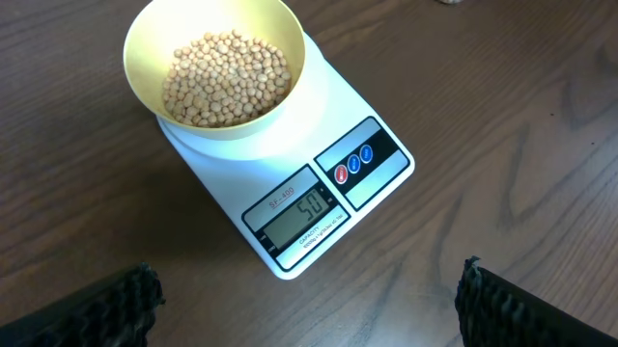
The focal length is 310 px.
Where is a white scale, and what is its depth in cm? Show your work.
Position in the image: (296, 178)
Edges: (220, 205), (357, 93)
Size in pixels = sqrt((357 - 220)**2 + (205 - 93)**2) = 177 px
True size ~ 15.1 cm
Distance from the camera = focal length * true size / size in pixels = 310 * 15.1 / 177 = 26.4 cm
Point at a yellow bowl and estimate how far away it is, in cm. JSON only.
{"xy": [172, 22], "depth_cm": 22.8}
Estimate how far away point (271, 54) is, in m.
0.251
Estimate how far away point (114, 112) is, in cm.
27.3
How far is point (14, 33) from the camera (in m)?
0.287
